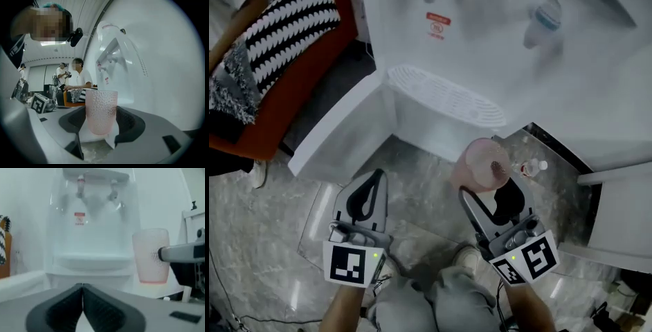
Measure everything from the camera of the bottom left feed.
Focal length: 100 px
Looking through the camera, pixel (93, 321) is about 93 millimetres away.
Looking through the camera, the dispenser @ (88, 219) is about 271 millimetres away.
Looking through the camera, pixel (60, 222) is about 249 millimetres away.
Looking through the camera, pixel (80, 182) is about 232 millimetres away.
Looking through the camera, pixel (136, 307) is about 65 millimetres away.
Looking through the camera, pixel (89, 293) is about 94 millimetres away.
